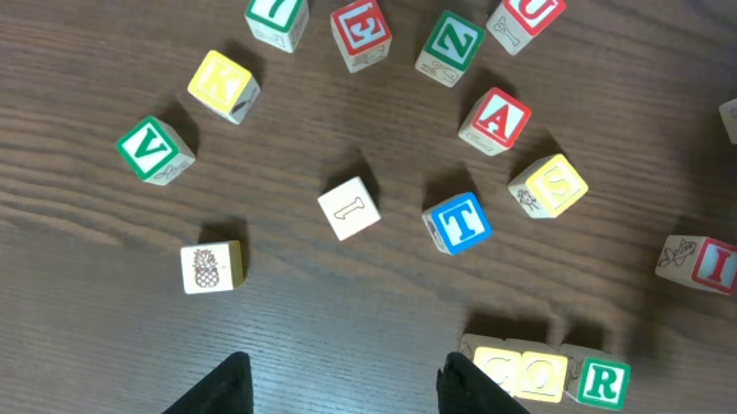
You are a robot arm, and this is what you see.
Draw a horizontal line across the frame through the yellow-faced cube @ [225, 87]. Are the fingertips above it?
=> no
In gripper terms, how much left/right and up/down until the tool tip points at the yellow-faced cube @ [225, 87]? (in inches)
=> left: 2.8, up: 1.5
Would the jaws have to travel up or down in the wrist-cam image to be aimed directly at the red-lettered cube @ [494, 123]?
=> up
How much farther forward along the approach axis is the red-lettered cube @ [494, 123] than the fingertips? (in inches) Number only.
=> 7.5
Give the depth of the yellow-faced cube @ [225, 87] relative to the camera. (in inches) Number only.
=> 10.0
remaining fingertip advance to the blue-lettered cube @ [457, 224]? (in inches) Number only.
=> 6.4
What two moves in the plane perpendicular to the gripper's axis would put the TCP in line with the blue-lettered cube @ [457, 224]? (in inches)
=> right: 2.8, down: 1.5
